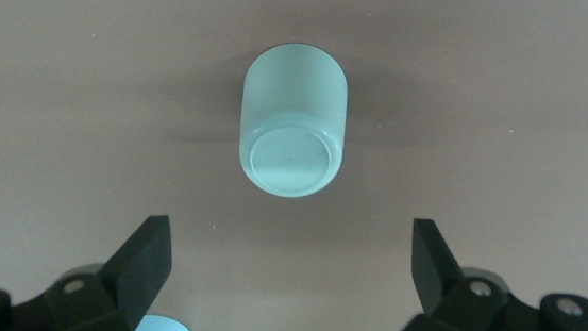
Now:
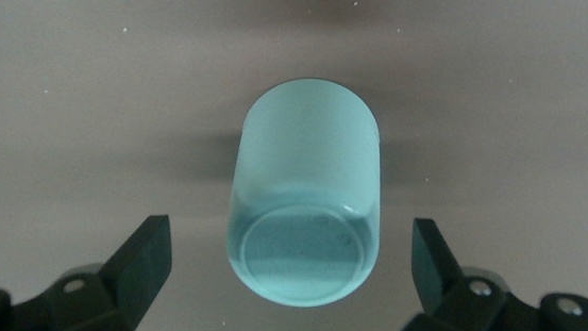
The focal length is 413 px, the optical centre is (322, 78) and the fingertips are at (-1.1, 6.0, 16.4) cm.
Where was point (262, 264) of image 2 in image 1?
[263, 165]
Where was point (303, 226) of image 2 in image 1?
[294, 140]
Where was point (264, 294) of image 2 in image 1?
[262, 186]
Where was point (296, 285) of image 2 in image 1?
[285, 180]
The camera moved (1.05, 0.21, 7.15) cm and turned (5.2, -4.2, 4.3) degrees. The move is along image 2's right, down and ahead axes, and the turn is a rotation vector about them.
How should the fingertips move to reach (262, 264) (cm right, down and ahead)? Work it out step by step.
Match in image 1: (263, 165)
Lens distortion: small
Without the rotation = (263, 165) rotated by (-5.2, 4.2, -4.3) degrees = (301, 207)
Shift in y = 207 - 264 = -57 px
Pixels from centre = 207 - 78 = 129 px
Depth = (focal length · move down - pixels from centre · move ahead) / shift = (413 · 0.21 - 129 · 7.15) / (-57) = (86.73 - 922.35) / (-57) = -835.62 / (-57) = 14.7 cm
Right of the camera = (x - centre x) · depth / focal length = (262 - 322) · 14.7 / 413 = -2.1 cm
Down from the camera = (y - centre y) · depth / focal length = (264 - 78) · 14.7 / 413 = 6.6 cm
From the fingertips = (right, down, depth) - fingertips = (-2.1, 6.6, 14.7) - (-1.1, 6.0, 16.4) = (-1.0, 0.6, -1.7) cm
Would the fingertips close on that exact spot? yes
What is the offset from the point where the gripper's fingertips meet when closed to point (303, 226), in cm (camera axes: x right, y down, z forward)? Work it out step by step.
Match in image 1: (294, 140)
Lens distortion: small
Without the rotation = (294, 140) rotated by (-5.2, 4.2, -4.3) degrees = (330, 180)
Shift in y = 180 - 226 = -46 px
Pixels from centre = 180 - 78 = 102 px
Depth = (focal length · move down - pixels from centre · move ahead) / shift = (413 · 0.21 - 102 · 7.15) / (-46) = (86.73 - 729.3) / (-46) = -642.57 / (-46) = 14.0 cm
Right of the camera = (x - centre x) · depth / focal length = (303 - 322) · 14.0 / 413 = -0.6 cm
Down from the camera = (y - centre y) · depth / focal length = (226 - 78) · 14.0 / 413 = 5.0 cm
From the fingertips = (right, down, depth) - fingertips = (-0.6, 5.0, 14.0) - (-1.1, 6.0, 16.4) = (0.5, -1.0, -2.4) cm
Would the fingertips close on that exact spot? maybe
